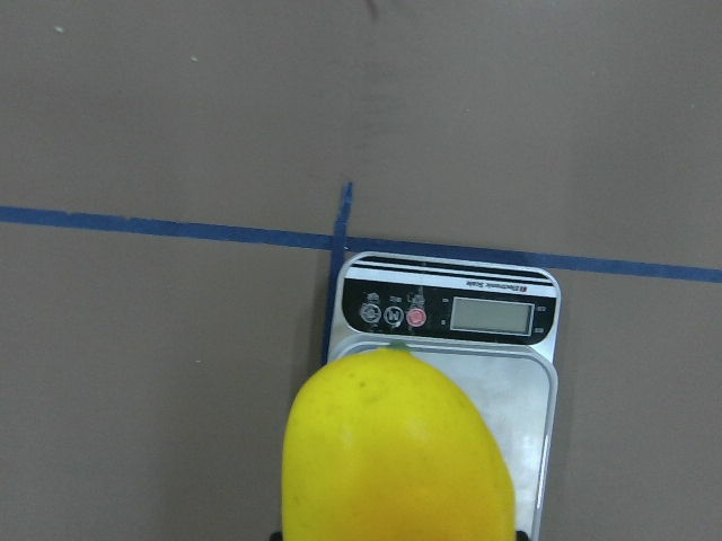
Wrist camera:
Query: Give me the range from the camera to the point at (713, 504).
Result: approx. 40.0 cm
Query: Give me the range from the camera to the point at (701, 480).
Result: approx. 39.6 cm
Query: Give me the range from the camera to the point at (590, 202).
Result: approx. 36.6 cm
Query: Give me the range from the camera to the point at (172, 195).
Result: approx. 32.8 cm
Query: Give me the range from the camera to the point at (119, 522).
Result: approx. 34.0 cm
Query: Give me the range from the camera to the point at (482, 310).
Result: approx. 33.9 cm
